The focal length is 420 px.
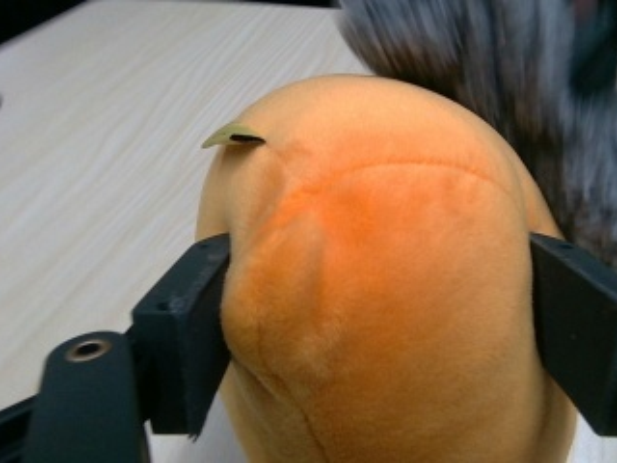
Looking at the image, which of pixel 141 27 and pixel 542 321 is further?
pixel 141 27

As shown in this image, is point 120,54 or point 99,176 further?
point 120,54

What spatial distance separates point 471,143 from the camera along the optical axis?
0.078 meters

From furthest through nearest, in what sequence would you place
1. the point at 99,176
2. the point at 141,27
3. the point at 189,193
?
the point at 141,27 → the point at 99,176 → the point at 189,193

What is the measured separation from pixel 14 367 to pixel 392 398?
0.195m

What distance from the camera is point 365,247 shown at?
73 mm

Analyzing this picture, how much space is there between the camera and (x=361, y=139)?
7.9 centimetres

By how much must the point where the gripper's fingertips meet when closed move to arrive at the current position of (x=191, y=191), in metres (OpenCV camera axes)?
(-0.089, -0.032, 0.151)

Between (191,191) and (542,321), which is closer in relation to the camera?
(542,321)

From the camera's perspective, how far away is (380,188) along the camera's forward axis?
0.245 feet

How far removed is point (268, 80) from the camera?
0.343 metres

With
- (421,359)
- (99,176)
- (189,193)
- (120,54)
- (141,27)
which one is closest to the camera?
(421,359)

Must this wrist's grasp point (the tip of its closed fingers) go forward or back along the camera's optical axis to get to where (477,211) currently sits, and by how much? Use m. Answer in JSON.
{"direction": "back", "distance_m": 0.039}

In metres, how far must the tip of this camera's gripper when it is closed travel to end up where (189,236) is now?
0.150

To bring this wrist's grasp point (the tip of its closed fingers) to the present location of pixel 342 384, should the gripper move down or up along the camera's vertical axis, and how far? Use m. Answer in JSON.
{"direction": "down", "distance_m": 0.019}

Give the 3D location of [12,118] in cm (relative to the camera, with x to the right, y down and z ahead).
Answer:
(-23.6, -9.0, 35.3)

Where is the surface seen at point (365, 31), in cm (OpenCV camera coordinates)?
(1.4, -5.0, 10.3)

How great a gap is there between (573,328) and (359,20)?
0.084 m

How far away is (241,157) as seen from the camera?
89mm

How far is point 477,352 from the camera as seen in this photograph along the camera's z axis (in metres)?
0.072

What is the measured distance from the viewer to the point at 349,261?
7.2 cm

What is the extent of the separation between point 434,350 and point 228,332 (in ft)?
0.122

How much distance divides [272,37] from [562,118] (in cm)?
34.5

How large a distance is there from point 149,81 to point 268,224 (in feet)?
1.115

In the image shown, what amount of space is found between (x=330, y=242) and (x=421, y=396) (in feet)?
0.102

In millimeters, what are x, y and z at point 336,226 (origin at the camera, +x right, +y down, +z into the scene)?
(5, -1, 74)

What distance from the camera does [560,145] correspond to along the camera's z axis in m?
0.105
